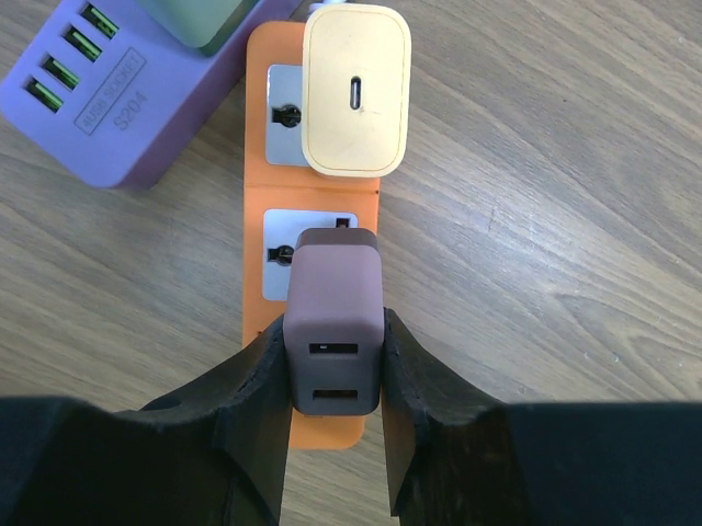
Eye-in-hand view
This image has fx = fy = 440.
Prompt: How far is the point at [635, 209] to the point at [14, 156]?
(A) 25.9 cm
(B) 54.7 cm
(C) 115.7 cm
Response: A

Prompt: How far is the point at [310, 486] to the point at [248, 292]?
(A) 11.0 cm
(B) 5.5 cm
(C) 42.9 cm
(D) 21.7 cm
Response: A

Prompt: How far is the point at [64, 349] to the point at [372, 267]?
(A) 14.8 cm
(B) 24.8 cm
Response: A

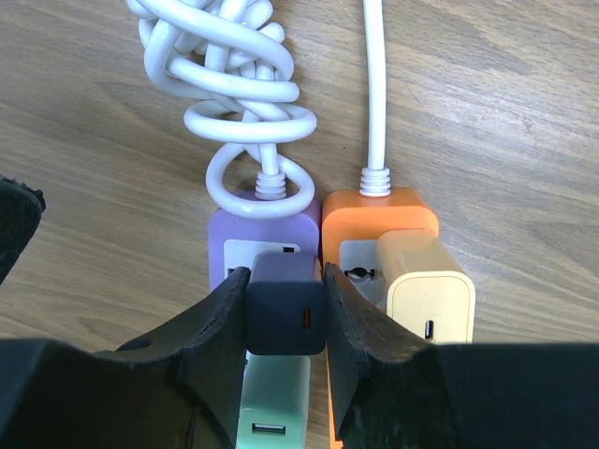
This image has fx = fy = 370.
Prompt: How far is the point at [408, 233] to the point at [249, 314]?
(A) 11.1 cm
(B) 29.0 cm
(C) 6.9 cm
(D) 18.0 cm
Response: C

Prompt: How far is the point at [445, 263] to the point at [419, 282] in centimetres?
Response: 1.3 cm

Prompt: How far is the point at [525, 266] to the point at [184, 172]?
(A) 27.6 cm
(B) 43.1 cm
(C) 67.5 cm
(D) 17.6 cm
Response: D

